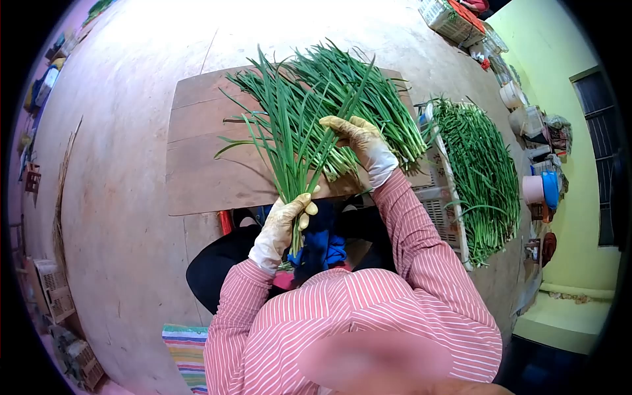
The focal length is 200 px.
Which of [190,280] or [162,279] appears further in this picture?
[162,279]

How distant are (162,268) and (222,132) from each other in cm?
76.8

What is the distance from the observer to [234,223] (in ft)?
2.52

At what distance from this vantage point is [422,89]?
1.09m

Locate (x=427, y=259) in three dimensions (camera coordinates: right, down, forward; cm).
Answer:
(18.8, 10.2, 30.1)

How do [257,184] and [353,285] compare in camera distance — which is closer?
[353,285]

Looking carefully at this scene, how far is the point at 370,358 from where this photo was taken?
0.520 ft

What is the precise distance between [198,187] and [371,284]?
17.26 inches

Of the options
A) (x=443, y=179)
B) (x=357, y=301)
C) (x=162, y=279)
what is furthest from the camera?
(x=162, y=279)

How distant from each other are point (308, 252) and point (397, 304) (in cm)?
46.2

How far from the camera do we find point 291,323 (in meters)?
0.22

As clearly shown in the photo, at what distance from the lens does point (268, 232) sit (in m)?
0.35

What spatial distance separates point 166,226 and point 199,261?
0.59m

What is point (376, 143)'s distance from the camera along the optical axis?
329mm

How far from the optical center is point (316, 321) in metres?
0.22

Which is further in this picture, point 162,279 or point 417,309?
point 162,279

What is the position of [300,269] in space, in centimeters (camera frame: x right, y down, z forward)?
(-6.1, 23.8, 66.8)

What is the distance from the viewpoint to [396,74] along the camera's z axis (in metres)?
0.60

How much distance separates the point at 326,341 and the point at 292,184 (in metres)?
0.27

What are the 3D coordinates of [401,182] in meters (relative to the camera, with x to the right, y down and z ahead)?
(0.146, -0.032, 0.334)

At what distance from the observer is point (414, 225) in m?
0.33

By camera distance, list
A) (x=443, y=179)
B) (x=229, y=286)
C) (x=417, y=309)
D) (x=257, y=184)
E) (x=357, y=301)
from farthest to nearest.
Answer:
(x=443, y=179) → (x=257, y=184) → (x=229, y=286) → (x=357, y=301) → (x=417, y=309)

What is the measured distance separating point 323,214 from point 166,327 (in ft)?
3.27
